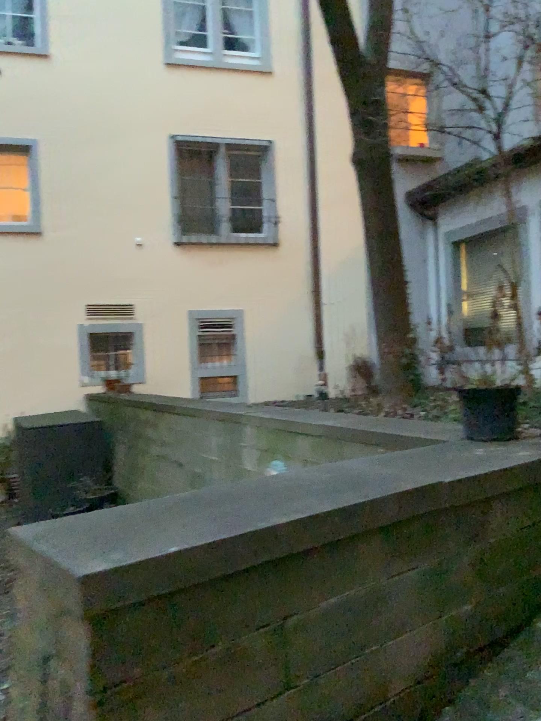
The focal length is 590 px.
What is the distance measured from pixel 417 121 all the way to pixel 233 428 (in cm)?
270

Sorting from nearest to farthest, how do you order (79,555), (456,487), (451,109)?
(79,555)
(456,487)
(451,109)

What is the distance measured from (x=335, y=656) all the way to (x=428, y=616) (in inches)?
14.8

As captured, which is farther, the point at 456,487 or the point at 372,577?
the point at 456,487

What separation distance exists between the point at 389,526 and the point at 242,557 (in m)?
0.50

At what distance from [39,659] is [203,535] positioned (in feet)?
1.34

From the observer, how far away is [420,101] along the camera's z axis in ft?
14.7

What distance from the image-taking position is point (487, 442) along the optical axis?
246 centimetres

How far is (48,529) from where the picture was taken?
1.34m

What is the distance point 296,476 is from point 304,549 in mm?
418

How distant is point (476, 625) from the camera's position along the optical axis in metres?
1.87

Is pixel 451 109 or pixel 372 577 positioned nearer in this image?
pixel 372 577

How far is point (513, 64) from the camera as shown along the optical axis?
4.09 m

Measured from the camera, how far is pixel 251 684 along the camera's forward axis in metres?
1.32

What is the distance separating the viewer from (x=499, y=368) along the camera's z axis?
2.58 metres

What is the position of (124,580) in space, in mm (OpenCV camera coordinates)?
(-283, 443, 1157)

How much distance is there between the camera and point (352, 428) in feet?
10.5

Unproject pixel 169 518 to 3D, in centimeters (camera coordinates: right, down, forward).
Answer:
(-24, 40, 143)

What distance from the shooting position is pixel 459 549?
6.01 ft

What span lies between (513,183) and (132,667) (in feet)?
14.5

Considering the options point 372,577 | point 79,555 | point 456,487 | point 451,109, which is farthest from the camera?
point 451,109

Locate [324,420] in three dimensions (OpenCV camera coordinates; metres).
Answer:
(0.32, 0.40, 3.51)
